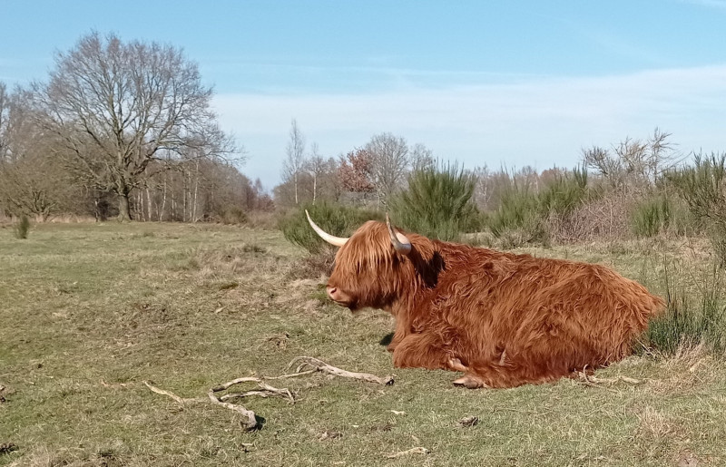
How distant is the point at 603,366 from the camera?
4.18 meters

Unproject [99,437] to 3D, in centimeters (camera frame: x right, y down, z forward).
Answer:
(-160, 124, 387)

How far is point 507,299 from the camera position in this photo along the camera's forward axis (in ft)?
15.1

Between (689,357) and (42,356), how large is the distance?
5.82 meters

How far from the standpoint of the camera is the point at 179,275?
10570 millimetres

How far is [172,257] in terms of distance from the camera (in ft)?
43.8

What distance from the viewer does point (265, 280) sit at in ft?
31.8

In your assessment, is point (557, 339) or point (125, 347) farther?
point (125, 347)

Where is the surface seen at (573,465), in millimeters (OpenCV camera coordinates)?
(902, 997, 2734)

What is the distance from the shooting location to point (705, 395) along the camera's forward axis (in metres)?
3.38

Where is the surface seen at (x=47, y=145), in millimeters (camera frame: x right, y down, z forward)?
(-17959, -5013, 36281)

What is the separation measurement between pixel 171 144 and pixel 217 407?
35524 mm

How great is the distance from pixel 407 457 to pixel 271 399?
5.32 ft

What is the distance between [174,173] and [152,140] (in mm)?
10351

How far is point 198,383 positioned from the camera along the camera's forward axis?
5.23m

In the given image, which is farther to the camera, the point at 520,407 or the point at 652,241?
the point at 652,241

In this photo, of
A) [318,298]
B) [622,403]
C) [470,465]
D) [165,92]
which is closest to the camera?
[470,465]

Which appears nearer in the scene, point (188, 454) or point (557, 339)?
point (188, 454)

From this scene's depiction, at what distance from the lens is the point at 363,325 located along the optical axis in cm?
722

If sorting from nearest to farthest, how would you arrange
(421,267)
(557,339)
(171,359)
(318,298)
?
(557,339) < (421,267) < (171,359) < (318,298)

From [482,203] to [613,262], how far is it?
24.5ft

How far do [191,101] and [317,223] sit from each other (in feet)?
92.4

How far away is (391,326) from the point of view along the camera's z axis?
22.9ft
